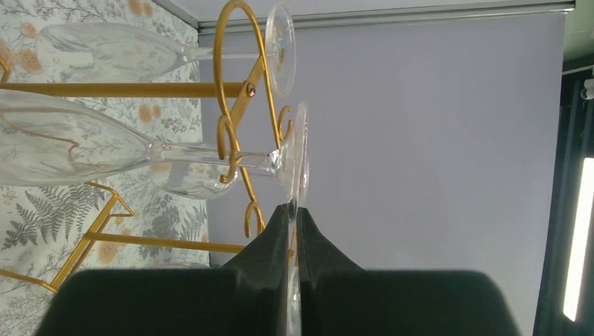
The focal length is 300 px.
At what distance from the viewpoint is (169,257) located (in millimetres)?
687

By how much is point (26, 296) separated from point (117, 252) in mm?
151

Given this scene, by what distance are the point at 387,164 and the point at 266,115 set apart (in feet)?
1.224

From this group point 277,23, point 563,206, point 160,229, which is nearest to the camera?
point 277,23

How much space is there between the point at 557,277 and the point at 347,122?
2651 mm

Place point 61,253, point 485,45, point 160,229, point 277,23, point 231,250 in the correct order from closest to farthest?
point 277,23
point 231,250
point 61,253
point 160,229
point 485,45

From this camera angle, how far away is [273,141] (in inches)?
35.00

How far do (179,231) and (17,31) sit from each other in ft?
1.601

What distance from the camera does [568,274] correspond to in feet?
7.187

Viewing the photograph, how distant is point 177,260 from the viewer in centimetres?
71.9

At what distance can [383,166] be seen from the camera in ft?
2.775

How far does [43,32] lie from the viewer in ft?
1.289

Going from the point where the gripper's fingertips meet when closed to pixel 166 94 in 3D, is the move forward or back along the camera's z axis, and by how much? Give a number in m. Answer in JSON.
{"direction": "forward", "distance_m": 0.059}

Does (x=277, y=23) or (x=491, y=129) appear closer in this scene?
(x=277, y=23)

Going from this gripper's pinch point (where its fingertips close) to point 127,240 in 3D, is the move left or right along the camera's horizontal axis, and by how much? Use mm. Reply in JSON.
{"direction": "left", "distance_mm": 225}

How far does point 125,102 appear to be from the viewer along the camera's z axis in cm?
54.1

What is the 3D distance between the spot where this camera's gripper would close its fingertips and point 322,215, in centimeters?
75.9

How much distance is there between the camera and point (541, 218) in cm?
79.0

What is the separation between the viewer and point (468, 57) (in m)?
0.769

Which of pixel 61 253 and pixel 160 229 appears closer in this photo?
pixel 61 253

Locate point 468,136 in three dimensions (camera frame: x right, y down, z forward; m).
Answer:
(0.452, -0.093, 0.794)

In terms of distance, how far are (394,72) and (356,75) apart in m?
0.098

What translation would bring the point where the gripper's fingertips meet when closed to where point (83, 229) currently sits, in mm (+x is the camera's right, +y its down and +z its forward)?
(-327, 71, 305)

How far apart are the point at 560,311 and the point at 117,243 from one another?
3.141 metres

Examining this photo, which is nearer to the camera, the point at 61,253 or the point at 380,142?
the point at 61,253

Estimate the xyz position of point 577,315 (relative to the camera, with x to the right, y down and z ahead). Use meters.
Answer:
(1.991, 1.029, 2.134)

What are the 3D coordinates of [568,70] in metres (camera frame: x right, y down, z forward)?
(1.839, -0.688, 2.031)
